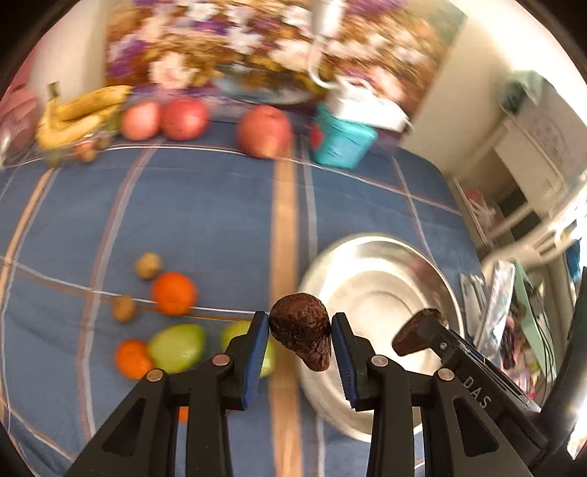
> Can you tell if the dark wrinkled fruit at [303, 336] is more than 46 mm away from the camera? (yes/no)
yes
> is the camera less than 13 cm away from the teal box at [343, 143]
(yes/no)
no
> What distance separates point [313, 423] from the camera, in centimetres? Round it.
17 cm
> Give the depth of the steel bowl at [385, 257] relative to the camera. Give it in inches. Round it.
10 in
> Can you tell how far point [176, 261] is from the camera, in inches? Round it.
8 in
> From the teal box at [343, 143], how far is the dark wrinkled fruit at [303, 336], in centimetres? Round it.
28 cm
